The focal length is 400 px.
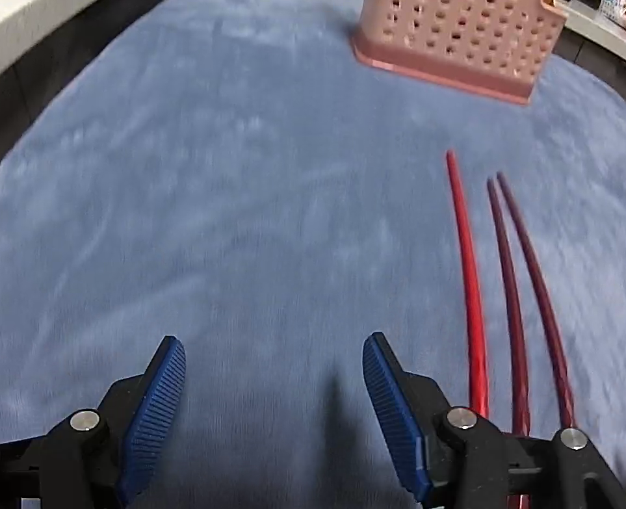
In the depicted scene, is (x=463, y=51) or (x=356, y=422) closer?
(x=356, y=422)

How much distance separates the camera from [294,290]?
0.174 metres

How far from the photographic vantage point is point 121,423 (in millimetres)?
74

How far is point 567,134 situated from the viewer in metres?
0.324

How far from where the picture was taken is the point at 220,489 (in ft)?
0.399

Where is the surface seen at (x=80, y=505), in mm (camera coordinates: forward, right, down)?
(49, -37, 43)

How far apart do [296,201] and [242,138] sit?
2.24 inches

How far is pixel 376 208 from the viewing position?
211 millimetres

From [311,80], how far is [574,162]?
241 mm

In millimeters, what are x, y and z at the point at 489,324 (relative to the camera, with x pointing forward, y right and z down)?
(182, 88, 35)

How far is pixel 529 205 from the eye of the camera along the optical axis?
242 millimetres

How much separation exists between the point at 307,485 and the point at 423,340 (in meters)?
0.080

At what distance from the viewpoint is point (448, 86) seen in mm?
318

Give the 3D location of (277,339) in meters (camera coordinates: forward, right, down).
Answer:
(0.160, -0.014, 0.035)

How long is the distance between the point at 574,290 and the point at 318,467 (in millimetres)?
182

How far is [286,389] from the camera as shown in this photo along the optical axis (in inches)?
5.84

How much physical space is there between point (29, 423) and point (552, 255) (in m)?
0.287

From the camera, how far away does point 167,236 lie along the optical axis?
0.178 m

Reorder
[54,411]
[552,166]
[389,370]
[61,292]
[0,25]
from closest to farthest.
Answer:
[389,370] → [54,411] → [61,292] → [0,25] → [552,166]

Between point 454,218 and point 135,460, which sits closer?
point 135,460

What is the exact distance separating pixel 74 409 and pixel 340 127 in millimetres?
218

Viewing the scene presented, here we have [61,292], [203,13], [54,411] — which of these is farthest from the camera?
[203,13]

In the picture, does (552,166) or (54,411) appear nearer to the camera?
(54,411)
